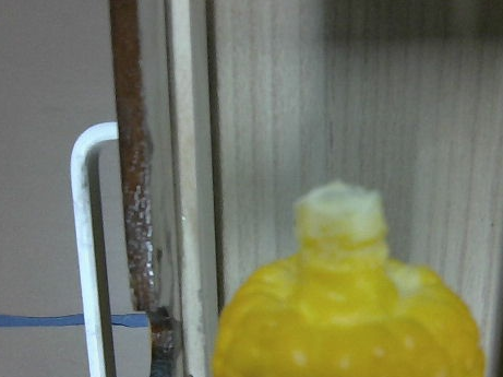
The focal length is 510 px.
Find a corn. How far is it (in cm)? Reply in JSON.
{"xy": [348, 354], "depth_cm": 9.8}
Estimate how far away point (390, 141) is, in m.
0.231
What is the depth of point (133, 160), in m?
0.168
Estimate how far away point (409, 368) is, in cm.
9.7
